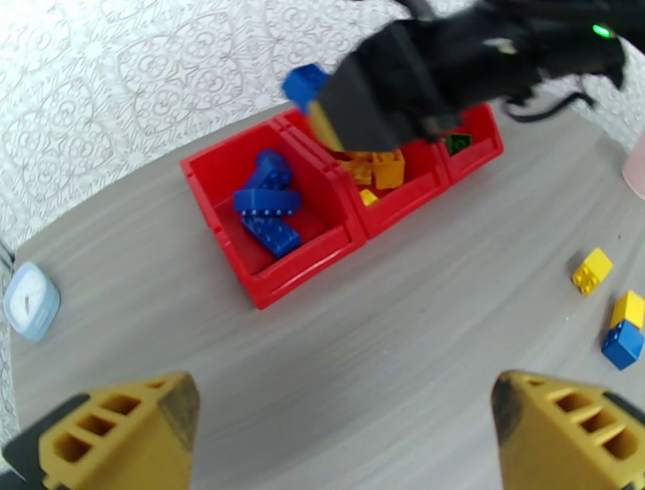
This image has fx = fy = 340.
For the worktop at x=403, y=322 versus the spot at x=498, y=146, the deeper object is the spot at x=498, y=146.
For the spot at x=151, y=106 versus the spot at x=116, y=287, the deeper object is the spot at x=151, y=106.
For the spot at x=338, y=287 versus the spot at x=382, y=399, the deeper object is the spot at x=338, y=287.
For the spot at x=468, y=28 versus the spot at x=276, y=271, the deeper object is the spot at x=276, y=271.
Between the spot at x=468, y=28 and the worktop at x=403, y=322, the distance is 10 inches.
The vector from the spot at x=151, y=106 to the spot at x=498, y=146 has a length of 20 inches.
